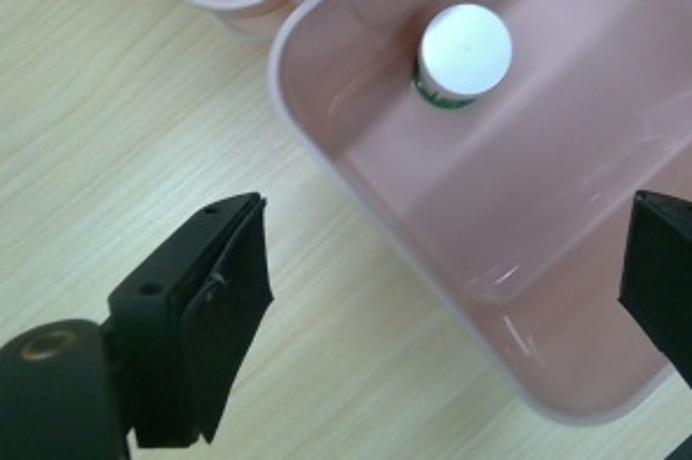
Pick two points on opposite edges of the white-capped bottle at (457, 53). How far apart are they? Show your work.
Real size ≈ 3.9 cm
Edge pixels: (428, 24), (491, 87)
Size in pixels = sqrt((491 - 428)^2 + (87 - 24)^2) = 89 px
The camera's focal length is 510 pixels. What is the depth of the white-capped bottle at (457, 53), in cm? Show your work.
Distance = focal length * real size / size in pixels = 510 * 3.9 / 89 = 22.3 cm
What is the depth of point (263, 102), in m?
0.274
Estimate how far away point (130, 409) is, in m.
0.068
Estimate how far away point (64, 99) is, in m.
0.267
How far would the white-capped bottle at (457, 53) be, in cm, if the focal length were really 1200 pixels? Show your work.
Distance = focal length * real size / size in pixels = 1200 * 3.9 / 89 = 52.6 cm
